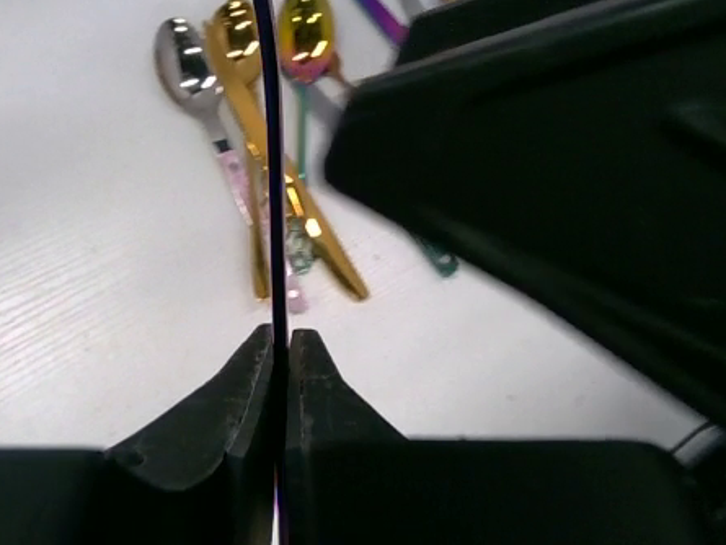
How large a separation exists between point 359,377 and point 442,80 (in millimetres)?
340

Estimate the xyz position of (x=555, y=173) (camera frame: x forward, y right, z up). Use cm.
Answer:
(8.2, 2.4, 1.2)

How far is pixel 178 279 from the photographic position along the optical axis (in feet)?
1.290

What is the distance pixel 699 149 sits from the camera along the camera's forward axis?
0.246ft

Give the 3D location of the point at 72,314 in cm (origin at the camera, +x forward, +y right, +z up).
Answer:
(37.0, -17.5, -2.5)

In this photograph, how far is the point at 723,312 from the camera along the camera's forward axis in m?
0.081

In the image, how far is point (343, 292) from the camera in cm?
42.1

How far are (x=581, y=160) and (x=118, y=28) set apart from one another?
0.422m

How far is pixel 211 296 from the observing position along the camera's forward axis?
39.7 cm

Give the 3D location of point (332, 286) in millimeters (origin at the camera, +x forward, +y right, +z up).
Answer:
(420, -21, -9)

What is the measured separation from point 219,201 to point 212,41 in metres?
0.108

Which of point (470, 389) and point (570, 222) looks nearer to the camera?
point (570, 222)

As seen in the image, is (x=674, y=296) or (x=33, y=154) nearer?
(x=674, y=296)

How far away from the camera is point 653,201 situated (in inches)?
3.11

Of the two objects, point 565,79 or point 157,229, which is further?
point 157,229

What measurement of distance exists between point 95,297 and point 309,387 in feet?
1.034

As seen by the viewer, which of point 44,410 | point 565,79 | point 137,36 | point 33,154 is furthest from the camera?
point 137,36

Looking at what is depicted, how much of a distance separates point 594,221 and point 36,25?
1.434 feet

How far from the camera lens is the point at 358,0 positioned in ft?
1.572

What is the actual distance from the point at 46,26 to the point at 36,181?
112 millimetres

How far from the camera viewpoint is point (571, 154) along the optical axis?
81 mm

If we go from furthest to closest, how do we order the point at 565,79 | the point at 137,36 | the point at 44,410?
the point at 137,36 → the point at 44,410 → the point at 565,79

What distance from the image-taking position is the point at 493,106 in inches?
3.23
